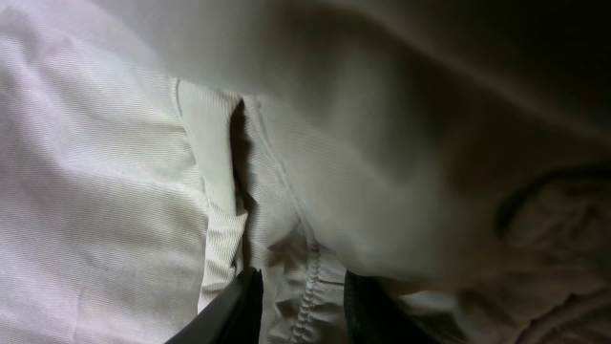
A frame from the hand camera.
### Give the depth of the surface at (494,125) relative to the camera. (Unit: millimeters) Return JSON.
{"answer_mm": 75}

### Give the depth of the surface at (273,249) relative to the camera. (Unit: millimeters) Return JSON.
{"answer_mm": 107}

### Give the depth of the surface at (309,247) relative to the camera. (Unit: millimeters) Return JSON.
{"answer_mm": 103}

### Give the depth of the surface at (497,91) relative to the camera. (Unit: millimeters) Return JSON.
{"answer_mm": 73}

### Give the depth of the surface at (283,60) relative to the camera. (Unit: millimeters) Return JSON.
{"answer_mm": 83}

